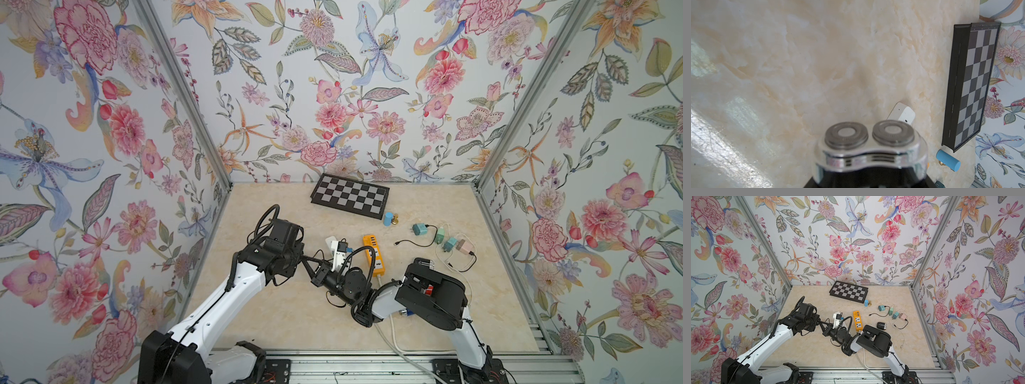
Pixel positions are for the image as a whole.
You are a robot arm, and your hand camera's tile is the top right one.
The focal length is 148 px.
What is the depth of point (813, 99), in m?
0.204
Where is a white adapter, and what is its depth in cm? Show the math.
Position in the image: (901, 113)
Endpoints: (892, 110), (913, 120)
Span in pixels = sqrt((913 - 892)**2 + (120 - 110)**2) = 23 px
Actual span ~ 4.6 cm
Depth = focal length * actual span / span in pixels = 148 * 4.6 / 23 = 29.6 cm
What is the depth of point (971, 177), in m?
0.694
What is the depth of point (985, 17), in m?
0.409
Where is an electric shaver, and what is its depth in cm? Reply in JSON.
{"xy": [868, 139], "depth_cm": 6.6}
